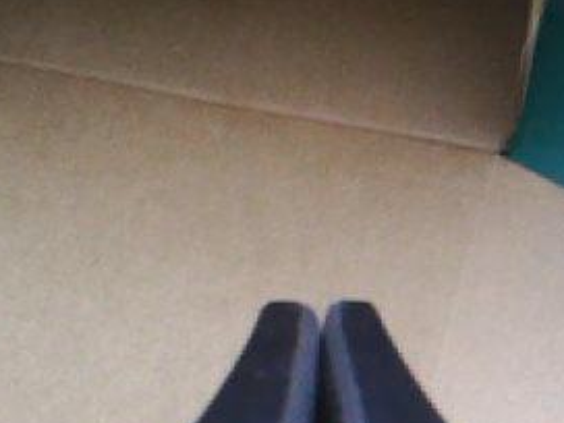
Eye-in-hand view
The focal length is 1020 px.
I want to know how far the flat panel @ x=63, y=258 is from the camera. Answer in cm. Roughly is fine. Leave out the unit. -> 32
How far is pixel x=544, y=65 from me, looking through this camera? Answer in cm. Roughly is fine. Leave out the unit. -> 33
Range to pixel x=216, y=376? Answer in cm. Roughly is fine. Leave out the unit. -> 29
